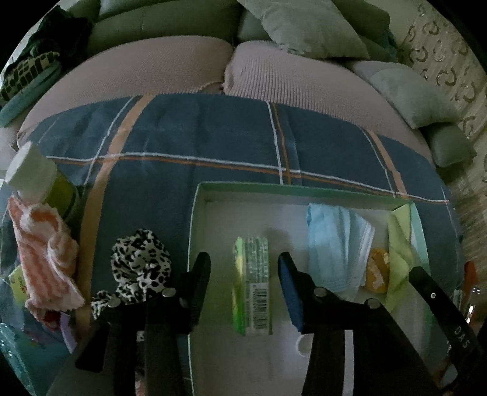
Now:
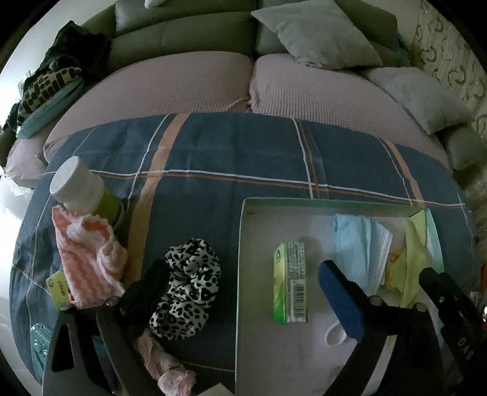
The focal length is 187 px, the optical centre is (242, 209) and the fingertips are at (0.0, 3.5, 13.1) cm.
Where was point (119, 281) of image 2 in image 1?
[70, 276]
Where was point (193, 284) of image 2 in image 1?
[138, 283]
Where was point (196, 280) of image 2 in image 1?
[142, 278]
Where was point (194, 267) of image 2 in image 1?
[141, 263]
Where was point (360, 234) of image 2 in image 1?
[337, 228]
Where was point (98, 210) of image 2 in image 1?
[49, 199]
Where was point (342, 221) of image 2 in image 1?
[317, 213]
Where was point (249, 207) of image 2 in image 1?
[206, 194]
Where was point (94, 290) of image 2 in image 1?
[49, 286]
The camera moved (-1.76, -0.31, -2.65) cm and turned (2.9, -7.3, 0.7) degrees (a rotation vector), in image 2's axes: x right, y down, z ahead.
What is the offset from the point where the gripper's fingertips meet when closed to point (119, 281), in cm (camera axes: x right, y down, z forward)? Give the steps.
Match in image 1: (70, 276)
Lens distortion: too large to triangulate
Estimated depth ~ 15.6 cm
Right of the camera ~ -13.0 cm
Down from the camera ~ 7.5 cm
From the fingertips = (right, down, depth) - fingertips = (-13.0, 7.5, 15.6) - (0.0, 3.5, 13.1) = (-13.0, 4.0, 2.5) cm
Between the fingers? no
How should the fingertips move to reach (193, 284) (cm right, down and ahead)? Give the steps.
Match in image 1: (138, 283)
Lens distortion: too large to triangulate
Estimated depth ~ 14.6 cm
Right of the camera ~ -4.2 cm
Down from the camera ~ 6.3 cm
From the fingertips = (right, down, depth) - fingertips = (-4.2, 6.3, 14.6) - (0.0, 3.5, 13.1) = (-4.2, 2.8, 1.5) cm
Between the fingers? no
